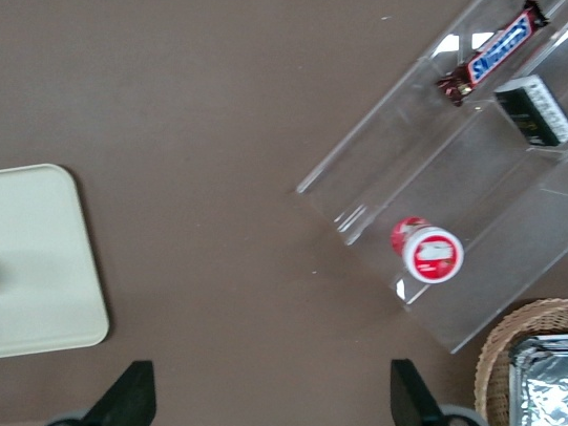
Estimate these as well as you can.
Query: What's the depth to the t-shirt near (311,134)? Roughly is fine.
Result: The camera can't see the t-shirt from here.
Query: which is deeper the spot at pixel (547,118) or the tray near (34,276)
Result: The tray near (34,276), it's more distant.
